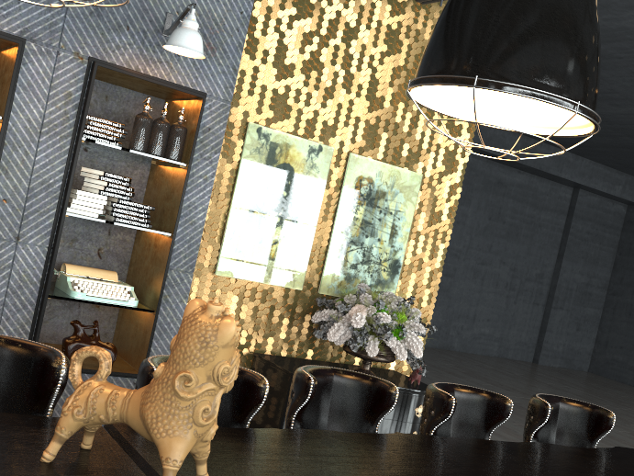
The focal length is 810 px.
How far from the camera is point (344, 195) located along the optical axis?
6.08 meters

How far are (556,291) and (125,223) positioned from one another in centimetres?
1367

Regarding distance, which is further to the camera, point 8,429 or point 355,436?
point 355,436

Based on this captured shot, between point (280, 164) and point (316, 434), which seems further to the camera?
point (280, 164)

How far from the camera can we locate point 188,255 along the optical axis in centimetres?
524

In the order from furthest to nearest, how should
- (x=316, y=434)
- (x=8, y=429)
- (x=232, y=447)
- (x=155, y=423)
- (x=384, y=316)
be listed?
(x=384, y=316), (x=316, y=434), (x=232, y=447), (x=8, y=429), (x=155, y=423)

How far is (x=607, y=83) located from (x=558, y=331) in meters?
8.17

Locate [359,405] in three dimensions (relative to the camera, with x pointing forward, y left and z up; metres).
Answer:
(3.58, -0.19, -0.74)

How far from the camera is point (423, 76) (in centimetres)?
247

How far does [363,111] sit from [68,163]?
230 cm

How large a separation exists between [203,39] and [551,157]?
39.0 feet

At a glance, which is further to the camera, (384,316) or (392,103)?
(392,103)

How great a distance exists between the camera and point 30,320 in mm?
4776

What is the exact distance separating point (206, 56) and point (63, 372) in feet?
9.75

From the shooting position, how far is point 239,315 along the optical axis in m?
5.78

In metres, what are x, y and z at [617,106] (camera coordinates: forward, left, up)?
(11.36, -4.21, 1.84)

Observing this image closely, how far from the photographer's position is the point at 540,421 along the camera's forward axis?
4.07 m

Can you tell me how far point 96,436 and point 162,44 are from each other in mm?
3108

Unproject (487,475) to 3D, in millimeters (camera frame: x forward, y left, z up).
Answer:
(3013, -641, -891)

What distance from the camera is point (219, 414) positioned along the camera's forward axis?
3080 mm

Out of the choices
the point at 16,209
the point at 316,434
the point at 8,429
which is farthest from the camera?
the point at 16,209

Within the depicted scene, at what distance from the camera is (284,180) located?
19.0ft

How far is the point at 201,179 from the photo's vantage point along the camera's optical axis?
5220 millimetres
